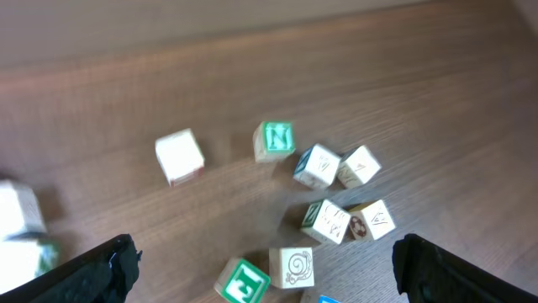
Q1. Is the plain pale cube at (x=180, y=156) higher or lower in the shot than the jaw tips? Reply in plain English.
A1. The plain pale cube at (x=180, y=156) is higher in the shot.

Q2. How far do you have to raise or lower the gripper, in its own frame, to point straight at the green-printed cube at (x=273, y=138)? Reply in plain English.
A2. The gripper should go 0.028 metres down.

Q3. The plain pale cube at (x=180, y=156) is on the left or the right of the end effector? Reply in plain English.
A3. Confirmed: left.

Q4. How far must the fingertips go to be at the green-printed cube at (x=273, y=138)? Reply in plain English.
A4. About 0.165 metres.

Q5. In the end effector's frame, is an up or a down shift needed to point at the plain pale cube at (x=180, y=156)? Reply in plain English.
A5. The gripper should go down.

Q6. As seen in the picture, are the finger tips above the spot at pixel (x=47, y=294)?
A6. Yes.

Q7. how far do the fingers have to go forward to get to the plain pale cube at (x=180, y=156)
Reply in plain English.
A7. Approx. 0.126 metres.

